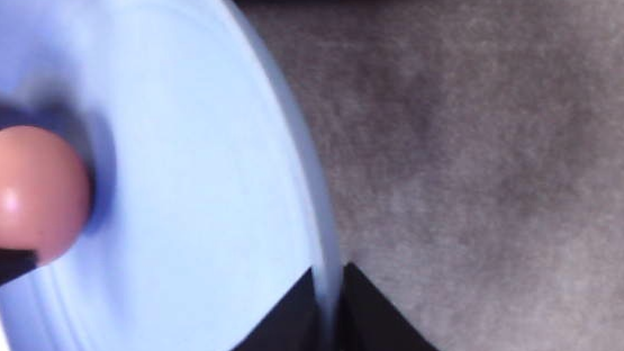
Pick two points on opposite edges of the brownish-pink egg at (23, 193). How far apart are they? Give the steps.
Actual size ≈ 4.4 cm
Edges: (5, 248), (45, 131)
Size in pixels = √((45 - 5)² + (248 - 131)²) = 124 px
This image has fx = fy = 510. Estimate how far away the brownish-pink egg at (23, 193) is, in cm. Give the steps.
Depth = focal length × actual size / size in pixels = 510 × 4.4 / 124 = 18.1 cm
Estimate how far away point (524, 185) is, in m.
0.183
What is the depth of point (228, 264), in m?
0.155
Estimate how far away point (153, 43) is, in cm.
15.9
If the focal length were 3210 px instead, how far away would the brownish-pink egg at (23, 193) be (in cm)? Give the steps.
Depth = focal length × actual size / size in pixels = 3210 × 4.4 / 124 = 113.9 cm
